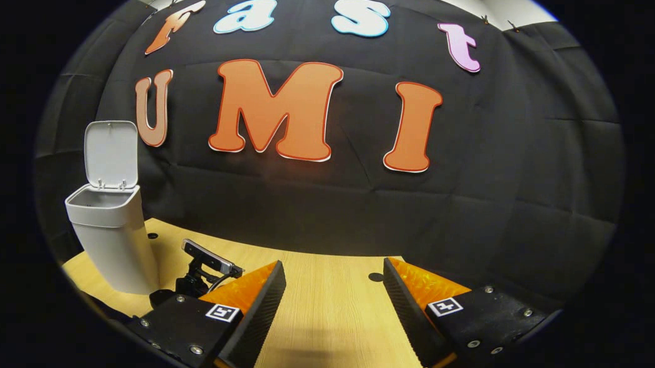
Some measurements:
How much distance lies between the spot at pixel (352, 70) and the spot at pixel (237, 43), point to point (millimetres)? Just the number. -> 379
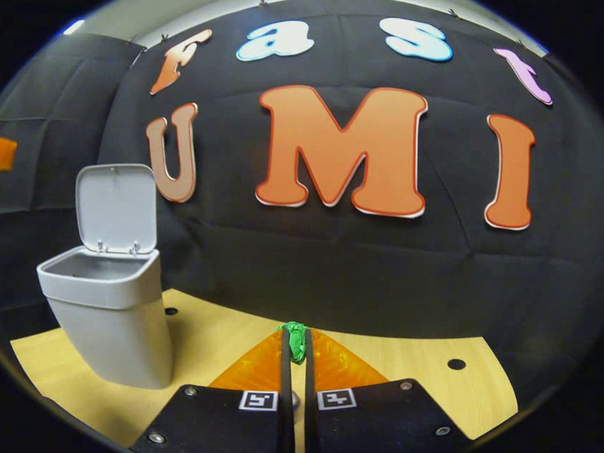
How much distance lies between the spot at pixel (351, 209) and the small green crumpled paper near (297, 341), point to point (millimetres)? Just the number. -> 359
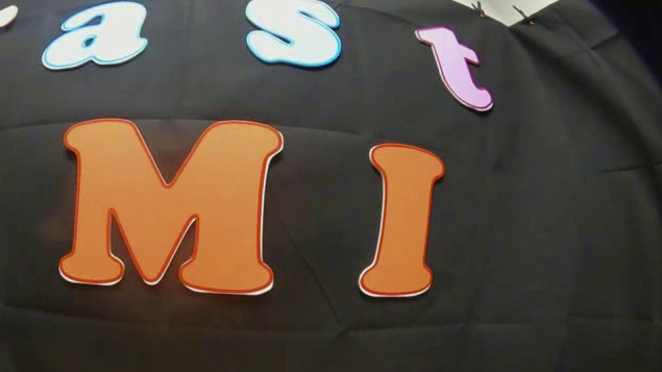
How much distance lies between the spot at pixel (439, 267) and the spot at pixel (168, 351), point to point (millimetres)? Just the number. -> 517
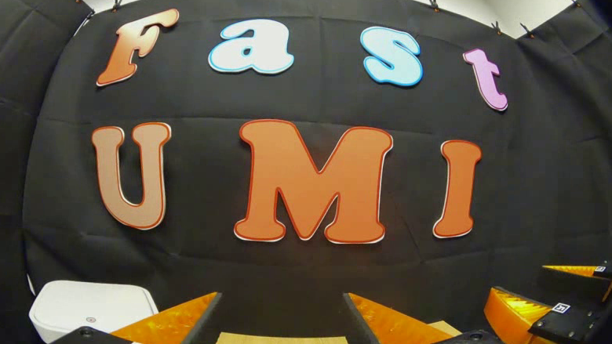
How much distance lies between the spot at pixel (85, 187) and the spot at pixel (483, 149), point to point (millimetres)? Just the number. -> 1231
